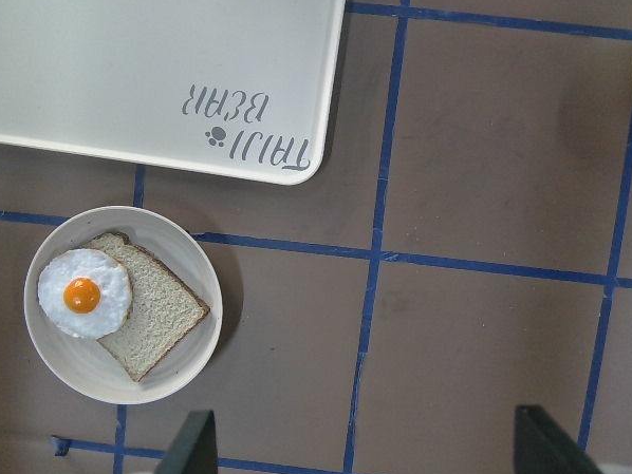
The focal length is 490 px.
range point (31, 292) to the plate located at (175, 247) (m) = 0.15
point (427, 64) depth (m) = 0.47
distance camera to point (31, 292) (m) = 0.49
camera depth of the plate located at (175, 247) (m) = 0.50
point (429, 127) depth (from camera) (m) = 0.48
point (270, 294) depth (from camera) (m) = 0.50
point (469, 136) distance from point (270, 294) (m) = 0.25
